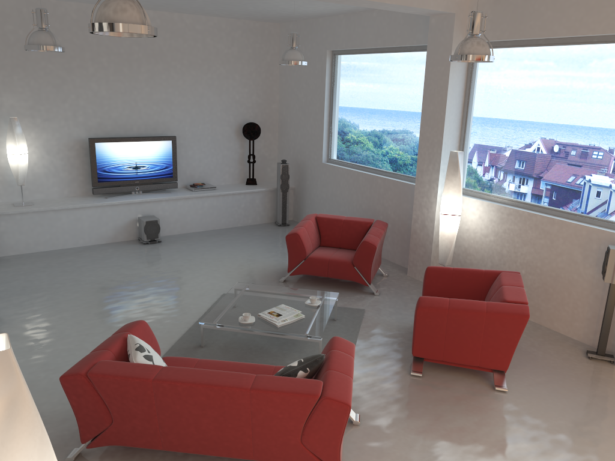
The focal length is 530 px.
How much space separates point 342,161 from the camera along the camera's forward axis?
28.6ft

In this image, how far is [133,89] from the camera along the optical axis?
845 centimetres

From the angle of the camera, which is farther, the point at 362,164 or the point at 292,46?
the point at 362,164

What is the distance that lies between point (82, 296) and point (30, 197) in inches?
107

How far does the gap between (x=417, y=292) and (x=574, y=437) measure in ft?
9.43

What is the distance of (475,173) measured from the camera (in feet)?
21.3

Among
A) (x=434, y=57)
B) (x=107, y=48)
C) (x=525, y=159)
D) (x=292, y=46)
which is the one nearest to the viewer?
(x=525, y=159)

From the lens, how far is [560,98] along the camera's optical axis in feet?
18.0

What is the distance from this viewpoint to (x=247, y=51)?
368 inches

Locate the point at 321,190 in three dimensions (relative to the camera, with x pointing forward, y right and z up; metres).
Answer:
(9.09, 0.24, 0.68)

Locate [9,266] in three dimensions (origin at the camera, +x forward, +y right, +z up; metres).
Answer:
(7.06, -3.95, -0.48)

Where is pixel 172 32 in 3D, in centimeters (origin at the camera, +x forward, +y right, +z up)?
(858, -218, 319)

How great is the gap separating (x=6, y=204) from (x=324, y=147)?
193 inches

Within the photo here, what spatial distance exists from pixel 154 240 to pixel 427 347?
16.6 ft

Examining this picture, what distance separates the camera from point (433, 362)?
15.6 feet

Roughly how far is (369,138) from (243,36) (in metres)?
3.06

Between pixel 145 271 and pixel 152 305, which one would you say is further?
pixel 145 271

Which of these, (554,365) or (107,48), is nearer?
(554,365)

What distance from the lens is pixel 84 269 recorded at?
7.07 m

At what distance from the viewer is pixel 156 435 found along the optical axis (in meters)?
3.37

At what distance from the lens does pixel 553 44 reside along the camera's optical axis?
5.47 meters

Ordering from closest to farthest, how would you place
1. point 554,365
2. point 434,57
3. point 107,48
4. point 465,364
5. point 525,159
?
point 465,364 < point 554,365 < point 525,159 < point 434,57 < point 107,48

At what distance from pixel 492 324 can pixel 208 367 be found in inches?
93.1
